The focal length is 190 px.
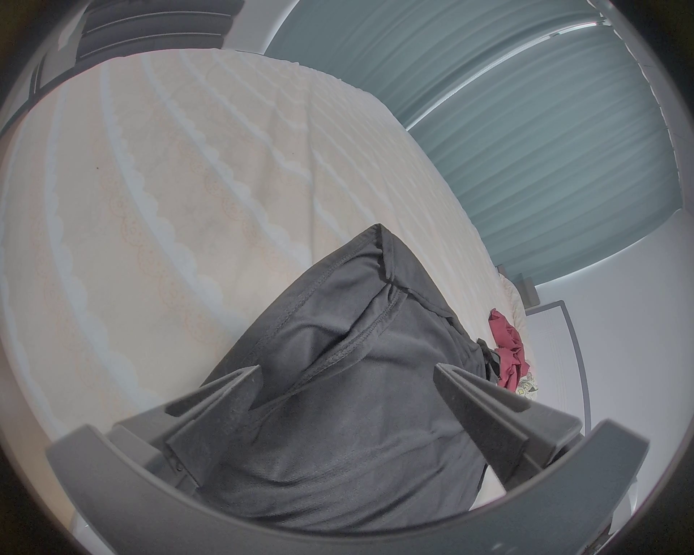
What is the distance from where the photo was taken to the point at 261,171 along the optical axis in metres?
0.17

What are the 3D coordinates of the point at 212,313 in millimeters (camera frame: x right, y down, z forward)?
(-89, 25, 108)

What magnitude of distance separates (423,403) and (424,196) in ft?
1.71

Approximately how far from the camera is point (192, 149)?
0.13 meters

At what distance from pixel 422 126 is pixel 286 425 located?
164.8 cm

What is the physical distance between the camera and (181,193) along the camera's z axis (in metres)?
0.11

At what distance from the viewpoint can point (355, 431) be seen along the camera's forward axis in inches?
5.24

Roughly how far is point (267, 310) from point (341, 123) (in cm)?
42.6

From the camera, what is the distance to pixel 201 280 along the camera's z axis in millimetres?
109

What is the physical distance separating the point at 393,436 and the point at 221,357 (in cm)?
17.8

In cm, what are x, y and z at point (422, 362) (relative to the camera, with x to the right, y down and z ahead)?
(9.9, 11.1, 21.9)

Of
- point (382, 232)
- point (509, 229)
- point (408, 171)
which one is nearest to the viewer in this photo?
point (382, 232)

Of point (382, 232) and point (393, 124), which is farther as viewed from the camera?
point (393, 124)

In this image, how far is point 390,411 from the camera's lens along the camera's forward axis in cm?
16.3

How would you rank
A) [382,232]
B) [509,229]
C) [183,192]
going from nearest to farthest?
[183,192] → [382,232] → [509,229]

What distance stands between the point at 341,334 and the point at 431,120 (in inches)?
61.76

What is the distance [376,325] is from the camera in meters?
0.19

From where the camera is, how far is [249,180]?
159 millimetres

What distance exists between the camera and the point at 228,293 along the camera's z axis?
119 mm

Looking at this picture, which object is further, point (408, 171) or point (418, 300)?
point (408, 171)

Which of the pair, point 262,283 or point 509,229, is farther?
point 509,229

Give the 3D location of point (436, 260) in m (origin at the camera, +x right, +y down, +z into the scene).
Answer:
(0.192, -0.035, 0.374)

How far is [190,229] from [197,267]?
0.03m
